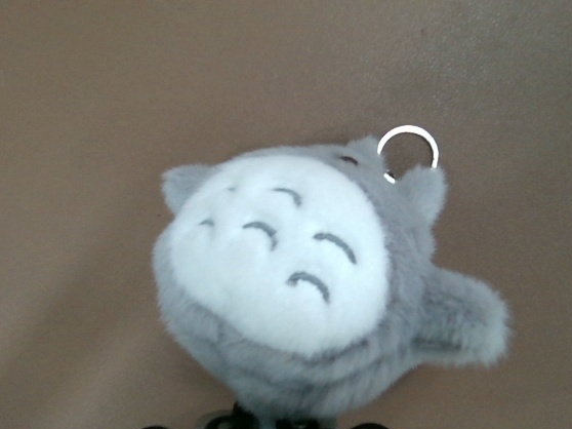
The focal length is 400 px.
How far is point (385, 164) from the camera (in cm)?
16.5
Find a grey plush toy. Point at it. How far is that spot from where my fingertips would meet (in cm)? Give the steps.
Where the fingertips would meet: at (271, 392), depth ≈ 16.4 cm
Grey plush toy: at (302, 289), depth ≈ 10.7 cm
Forward = object depth − fingertip depth = 10.7 − 16.4 = -5.7 cm
Right of the fingertips ≈ 1.2 cm
Down from the fingertips ≈ -4.8 cm
Total distance = √(forward² + right² + down²) = √((-5.7)² + 1.2² + (-4.8)²) = 7.5 cm
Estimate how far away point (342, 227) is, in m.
0.111
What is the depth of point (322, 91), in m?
0.168
